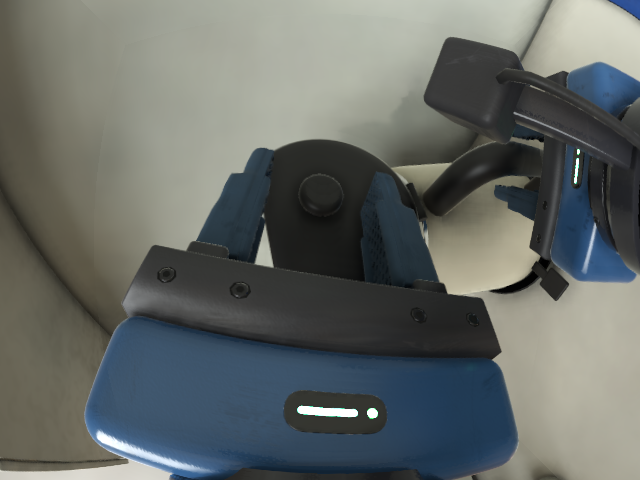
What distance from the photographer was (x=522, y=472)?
26.0 centimetres

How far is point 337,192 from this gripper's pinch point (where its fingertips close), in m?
0.01

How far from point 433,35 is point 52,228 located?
0.47 meters

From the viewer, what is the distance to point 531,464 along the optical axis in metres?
0.25

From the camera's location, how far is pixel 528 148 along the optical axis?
6.06 inches

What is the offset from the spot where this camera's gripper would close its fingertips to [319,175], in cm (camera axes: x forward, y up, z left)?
(0.3, 0.4, 0.0)

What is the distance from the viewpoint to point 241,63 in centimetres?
19.9

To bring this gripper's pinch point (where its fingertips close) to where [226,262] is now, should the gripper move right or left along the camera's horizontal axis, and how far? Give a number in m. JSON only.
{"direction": "left", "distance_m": 0.022}

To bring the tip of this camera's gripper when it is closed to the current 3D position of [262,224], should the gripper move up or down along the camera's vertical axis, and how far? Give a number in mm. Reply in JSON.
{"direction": "down", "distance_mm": 23}

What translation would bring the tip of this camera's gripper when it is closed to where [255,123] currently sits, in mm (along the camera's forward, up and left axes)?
(100, 79, 61)

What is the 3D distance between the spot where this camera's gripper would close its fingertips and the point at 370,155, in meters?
0.07

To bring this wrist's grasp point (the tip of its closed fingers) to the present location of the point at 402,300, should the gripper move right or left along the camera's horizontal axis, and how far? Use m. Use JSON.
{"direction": "right", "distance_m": 0.021}

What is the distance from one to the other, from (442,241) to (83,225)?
0.37 metres

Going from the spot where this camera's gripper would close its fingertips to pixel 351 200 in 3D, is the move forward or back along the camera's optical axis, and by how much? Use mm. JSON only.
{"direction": "forward", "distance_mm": 22}

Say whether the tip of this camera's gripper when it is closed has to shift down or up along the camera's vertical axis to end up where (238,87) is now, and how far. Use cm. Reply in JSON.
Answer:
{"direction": "up", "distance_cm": 10.0}

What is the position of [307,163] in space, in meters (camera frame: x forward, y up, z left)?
(0.179, 0.049, 0.008)

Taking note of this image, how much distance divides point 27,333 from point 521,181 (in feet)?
1.91

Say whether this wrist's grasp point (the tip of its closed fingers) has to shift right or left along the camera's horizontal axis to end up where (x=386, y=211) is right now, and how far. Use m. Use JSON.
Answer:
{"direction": "right", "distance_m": 0.028}

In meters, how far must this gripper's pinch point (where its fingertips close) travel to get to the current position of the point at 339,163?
0.04

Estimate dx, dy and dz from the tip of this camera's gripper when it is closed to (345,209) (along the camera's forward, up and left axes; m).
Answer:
(0.018, -0.012, -0.015)
